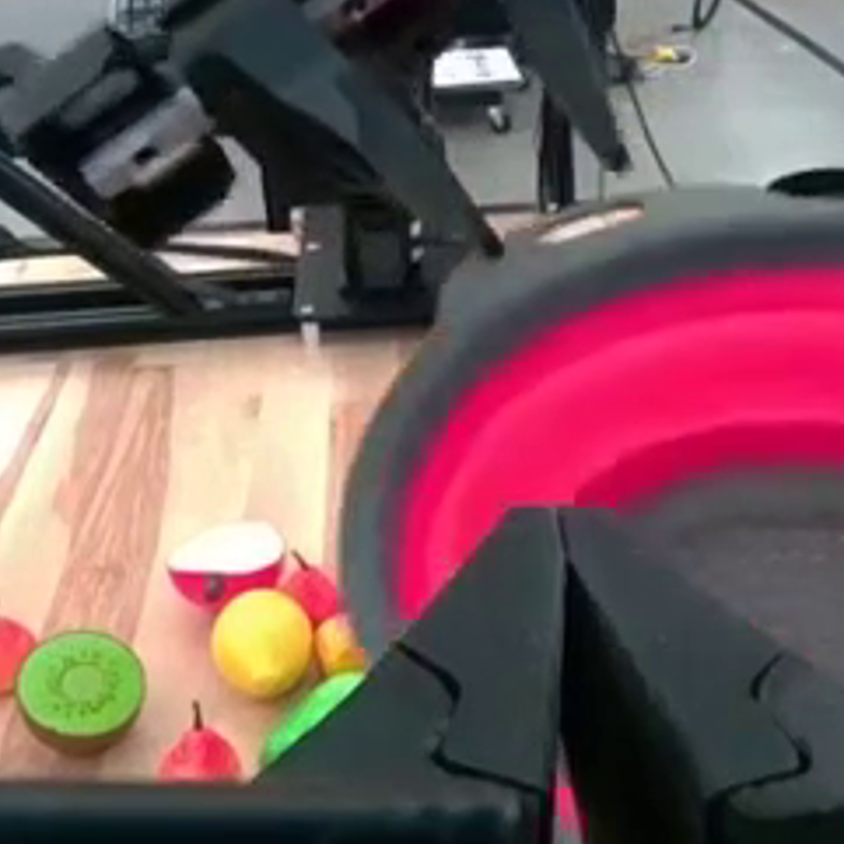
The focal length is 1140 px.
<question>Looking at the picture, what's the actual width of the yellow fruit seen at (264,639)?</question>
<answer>4.5 centimetres</answer>
